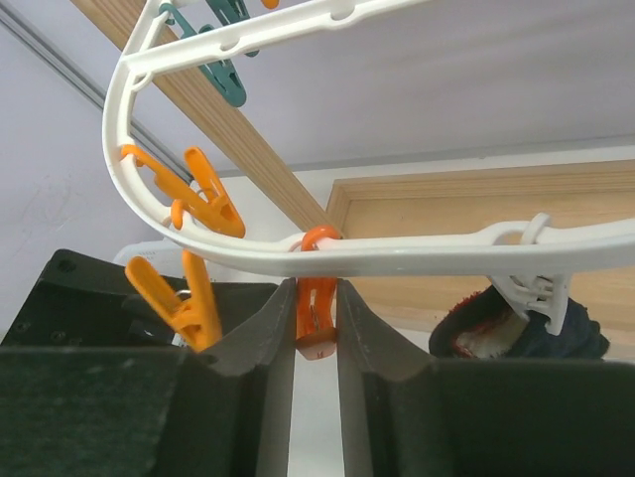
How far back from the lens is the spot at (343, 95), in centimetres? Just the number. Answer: 63.8
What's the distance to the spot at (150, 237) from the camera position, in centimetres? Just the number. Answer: 94.8
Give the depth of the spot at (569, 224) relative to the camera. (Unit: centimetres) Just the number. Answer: 52.5
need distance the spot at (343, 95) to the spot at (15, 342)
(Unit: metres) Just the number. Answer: 0.572
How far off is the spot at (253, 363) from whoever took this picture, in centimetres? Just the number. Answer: 7.1
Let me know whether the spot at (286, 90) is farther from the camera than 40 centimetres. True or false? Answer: true
